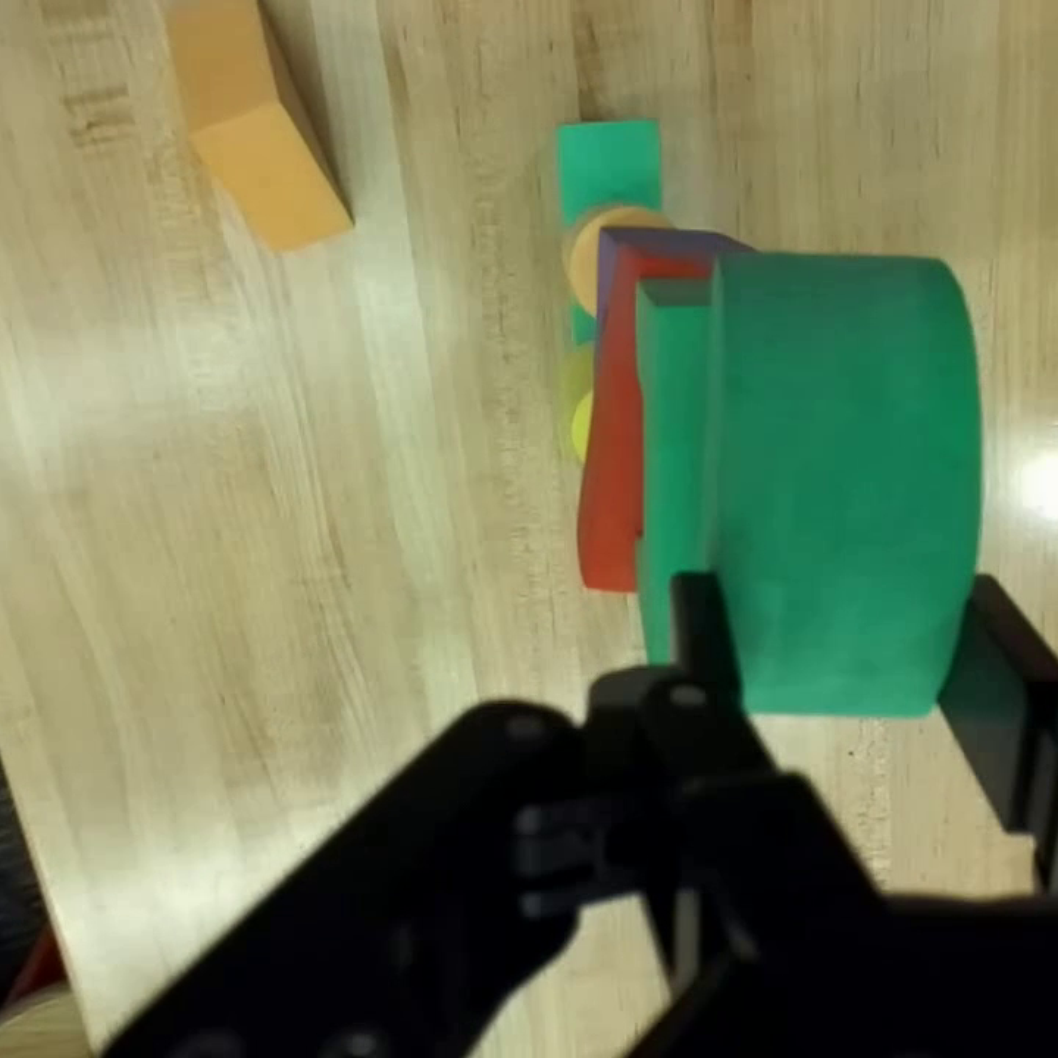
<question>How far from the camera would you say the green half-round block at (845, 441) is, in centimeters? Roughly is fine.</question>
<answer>16 cm</answer>
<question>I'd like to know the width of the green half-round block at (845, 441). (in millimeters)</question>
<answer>40 mm</answer>
